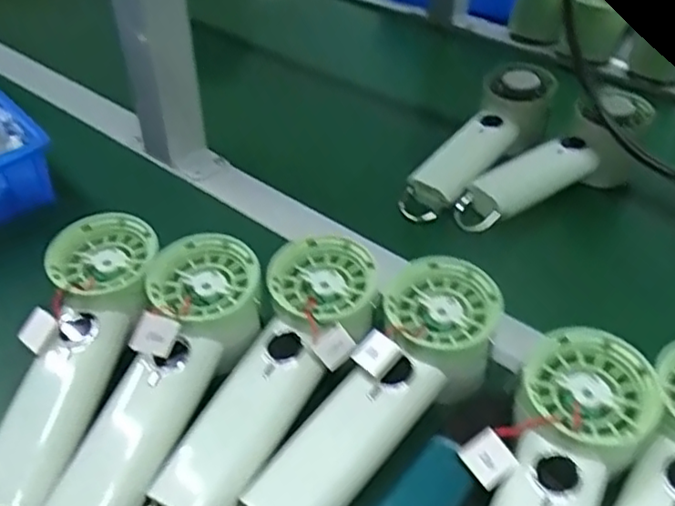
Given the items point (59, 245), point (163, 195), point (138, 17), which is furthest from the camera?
point (163, 195)

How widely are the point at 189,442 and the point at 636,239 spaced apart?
41.7 centimetres

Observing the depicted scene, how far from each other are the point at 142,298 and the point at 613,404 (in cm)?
25.6

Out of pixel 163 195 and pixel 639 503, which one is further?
pixel 163 195

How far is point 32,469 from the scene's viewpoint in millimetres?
311

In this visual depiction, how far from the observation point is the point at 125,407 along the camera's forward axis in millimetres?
329

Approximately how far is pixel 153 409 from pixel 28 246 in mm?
224

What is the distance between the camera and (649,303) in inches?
21.74

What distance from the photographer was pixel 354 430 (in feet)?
1.039

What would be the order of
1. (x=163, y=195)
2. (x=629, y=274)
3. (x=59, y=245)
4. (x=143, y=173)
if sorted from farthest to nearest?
(x=163, y=195), (x=143, y=173), (x=629, y=274), (x=59, y=245)

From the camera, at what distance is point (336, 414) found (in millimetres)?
328

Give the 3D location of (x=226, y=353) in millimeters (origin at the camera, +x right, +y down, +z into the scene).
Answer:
(-63, 57, 361)

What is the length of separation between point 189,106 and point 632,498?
42.0 cm

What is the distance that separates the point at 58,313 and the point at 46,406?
0.053m

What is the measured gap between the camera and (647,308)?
1.812 ft

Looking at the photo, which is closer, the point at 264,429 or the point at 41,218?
the point at 264,429

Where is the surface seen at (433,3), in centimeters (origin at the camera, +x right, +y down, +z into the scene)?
(11.6, -30.3, 77.8)

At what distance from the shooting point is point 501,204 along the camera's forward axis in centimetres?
49.4

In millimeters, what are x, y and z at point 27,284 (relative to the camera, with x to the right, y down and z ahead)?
(-240, 24, 497)

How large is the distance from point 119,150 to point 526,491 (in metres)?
0.564

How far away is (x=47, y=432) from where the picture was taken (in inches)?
12.73

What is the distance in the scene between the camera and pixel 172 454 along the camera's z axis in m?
0.319

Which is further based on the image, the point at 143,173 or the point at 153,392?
the point at 143,173
